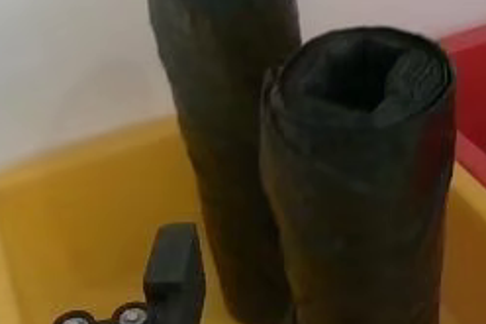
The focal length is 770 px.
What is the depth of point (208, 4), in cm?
23.2
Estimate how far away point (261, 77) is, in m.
0.247
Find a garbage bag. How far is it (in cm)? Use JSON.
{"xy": [357, 116], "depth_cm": 17.3}
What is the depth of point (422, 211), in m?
0.191
